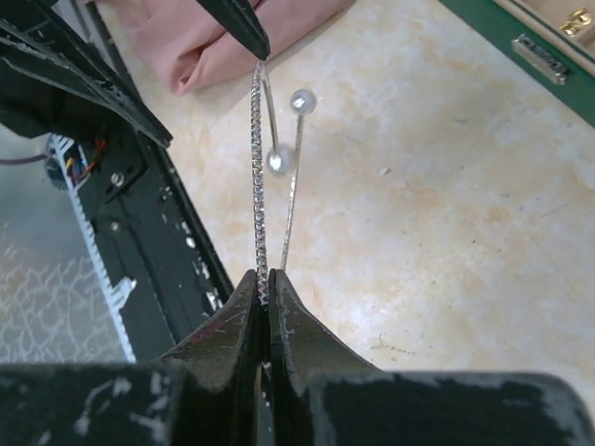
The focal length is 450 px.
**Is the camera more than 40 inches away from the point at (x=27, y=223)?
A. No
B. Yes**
A

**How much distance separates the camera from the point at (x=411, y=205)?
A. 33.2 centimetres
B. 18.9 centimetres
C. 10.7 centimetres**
A

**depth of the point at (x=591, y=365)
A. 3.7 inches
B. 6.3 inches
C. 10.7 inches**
C

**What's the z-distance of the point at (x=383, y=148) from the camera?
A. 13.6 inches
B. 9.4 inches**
A

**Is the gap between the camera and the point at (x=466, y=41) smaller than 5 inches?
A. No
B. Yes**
A

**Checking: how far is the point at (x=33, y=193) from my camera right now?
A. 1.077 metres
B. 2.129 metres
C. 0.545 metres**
C

